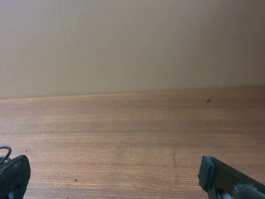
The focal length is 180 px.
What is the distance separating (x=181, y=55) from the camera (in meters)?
0.586

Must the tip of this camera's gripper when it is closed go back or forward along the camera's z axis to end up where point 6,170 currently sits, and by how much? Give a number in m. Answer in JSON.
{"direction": "back", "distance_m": 0.024}

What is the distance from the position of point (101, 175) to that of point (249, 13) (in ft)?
1.911

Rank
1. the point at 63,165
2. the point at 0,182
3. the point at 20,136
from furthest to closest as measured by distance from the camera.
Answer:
the point at 20,136 > the point at 63,165 > the point at 0,182

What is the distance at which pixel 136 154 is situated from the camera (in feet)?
1.178

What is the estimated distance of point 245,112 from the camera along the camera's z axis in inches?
18.98

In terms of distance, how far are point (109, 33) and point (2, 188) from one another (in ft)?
1.775

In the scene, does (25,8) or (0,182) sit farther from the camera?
(25,8)

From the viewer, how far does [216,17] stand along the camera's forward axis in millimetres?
535

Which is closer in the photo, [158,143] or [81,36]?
[158,143]

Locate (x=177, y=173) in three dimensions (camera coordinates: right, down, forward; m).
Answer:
(0.077, 0.128, 0.315)

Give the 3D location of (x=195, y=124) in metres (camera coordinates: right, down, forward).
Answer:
(0.149, 0.060, 0.444)

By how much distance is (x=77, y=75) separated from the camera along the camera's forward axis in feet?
2.013

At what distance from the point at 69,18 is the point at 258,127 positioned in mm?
578

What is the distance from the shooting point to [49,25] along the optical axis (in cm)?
54.0

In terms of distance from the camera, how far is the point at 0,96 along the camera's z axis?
0.650m

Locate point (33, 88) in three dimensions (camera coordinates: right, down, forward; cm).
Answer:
(-36.9, -4.0, 63.5)

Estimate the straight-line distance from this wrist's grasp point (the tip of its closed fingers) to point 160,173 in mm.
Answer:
248

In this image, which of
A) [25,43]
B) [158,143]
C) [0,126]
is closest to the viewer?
[158,143]

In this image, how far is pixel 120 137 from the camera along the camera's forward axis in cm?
41.3

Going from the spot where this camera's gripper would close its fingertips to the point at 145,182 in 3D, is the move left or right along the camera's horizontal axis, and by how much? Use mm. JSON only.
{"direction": "right", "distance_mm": 29}

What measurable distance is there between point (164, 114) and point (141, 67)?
0.193m

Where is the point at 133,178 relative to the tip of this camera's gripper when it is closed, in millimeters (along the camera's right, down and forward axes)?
(9, 102, 214)

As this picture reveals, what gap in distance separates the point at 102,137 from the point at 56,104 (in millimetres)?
257

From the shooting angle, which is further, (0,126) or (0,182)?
(0,126)

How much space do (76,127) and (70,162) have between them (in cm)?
12.4

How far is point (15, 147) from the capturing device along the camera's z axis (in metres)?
0.393
